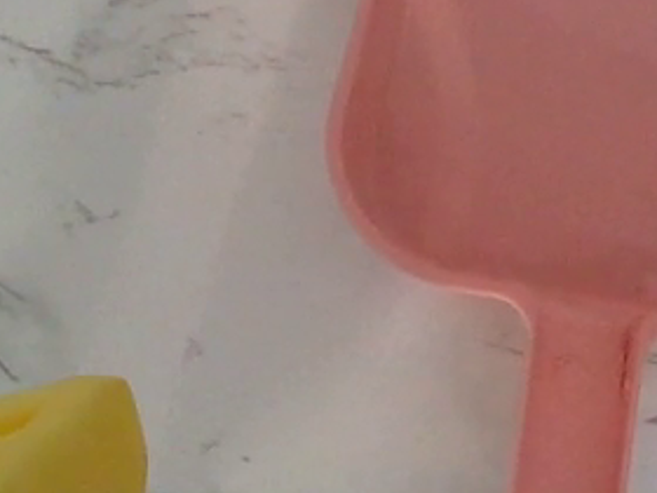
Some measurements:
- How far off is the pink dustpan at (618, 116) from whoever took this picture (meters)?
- Approximately 0.244 meters.
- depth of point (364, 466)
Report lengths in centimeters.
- Approximately 23.7 centimeters.
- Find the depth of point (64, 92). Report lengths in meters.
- Approximately 0.259 meters.
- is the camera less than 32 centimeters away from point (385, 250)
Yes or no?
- Yes.
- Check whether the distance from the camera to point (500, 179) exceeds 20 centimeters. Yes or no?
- Yes.
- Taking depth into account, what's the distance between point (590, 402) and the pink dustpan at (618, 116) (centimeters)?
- Approximately 7.8 centimeters.
